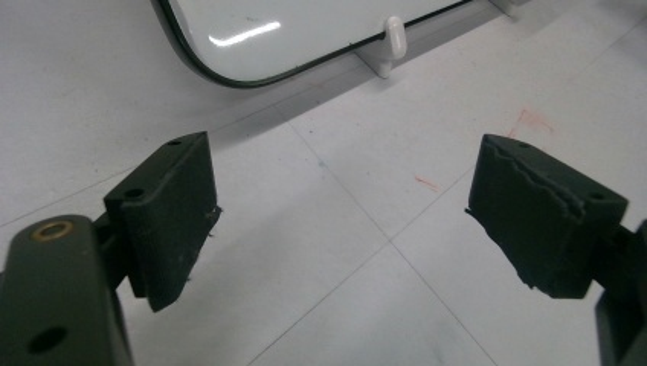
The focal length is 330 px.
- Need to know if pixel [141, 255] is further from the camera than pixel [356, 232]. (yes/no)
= no
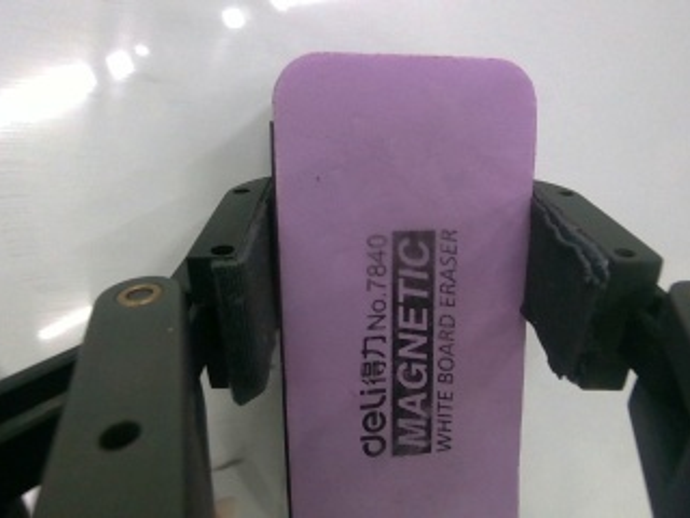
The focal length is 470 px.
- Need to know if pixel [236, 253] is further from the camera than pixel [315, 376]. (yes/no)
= no
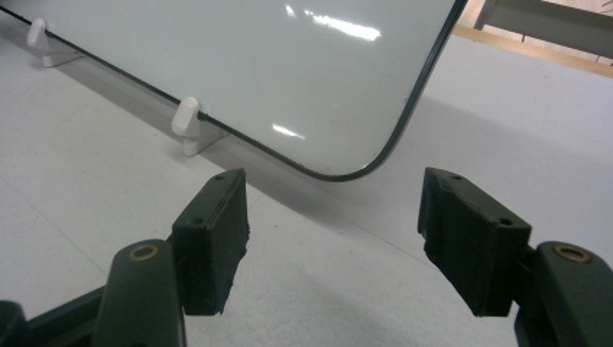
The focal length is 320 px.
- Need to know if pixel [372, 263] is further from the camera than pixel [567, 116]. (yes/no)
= no
